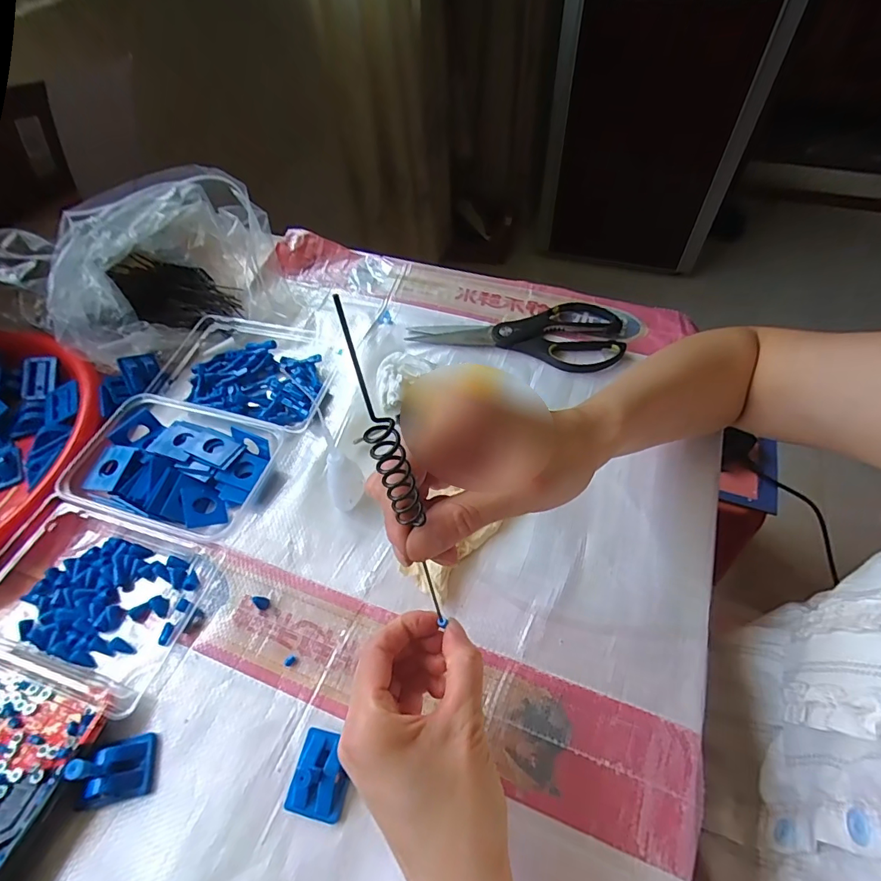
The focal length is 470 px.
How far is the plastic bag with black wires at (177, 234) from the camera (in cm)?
51.0
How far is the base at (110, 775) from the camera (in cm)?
29.2
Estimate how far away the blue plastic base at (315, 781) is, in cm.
29.1
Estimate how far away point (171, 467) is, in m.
0.39
